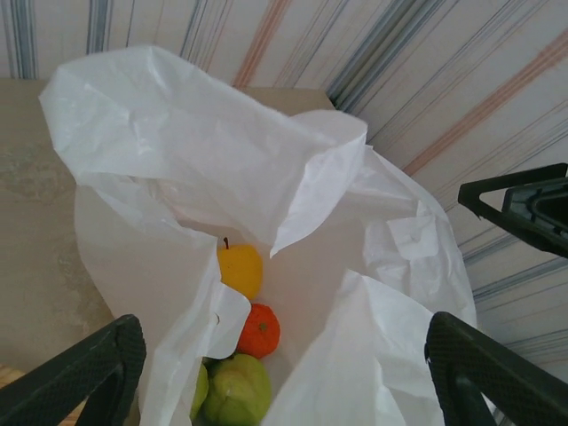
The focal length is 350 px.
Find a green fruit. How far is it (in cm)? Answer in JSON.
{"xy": [237, 401], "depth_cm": 31.6}
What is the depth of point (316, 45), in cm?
67.9
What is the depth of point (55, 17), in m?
0.415
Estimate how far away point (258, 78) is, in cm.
68.5
